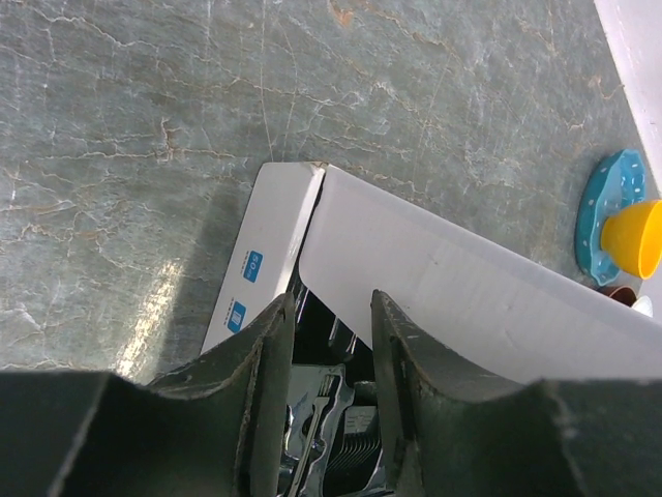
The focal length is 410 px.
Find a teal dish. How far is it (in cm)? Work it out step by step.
Location: (617, 183)
Endpoints: (588, 273), (629, 150)
Apparent size = √((629 - 588)² + (273 - 150)²) = 130 px
Real size ≈ 18.3 cm
Distance from the camera = focal length × real size / apparent size = 410 × 18.3 / 130 = 57.7 cm
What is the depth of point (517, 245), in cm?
45.8
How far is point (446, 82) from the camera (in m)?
0.33
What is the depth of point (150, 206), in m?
0.21
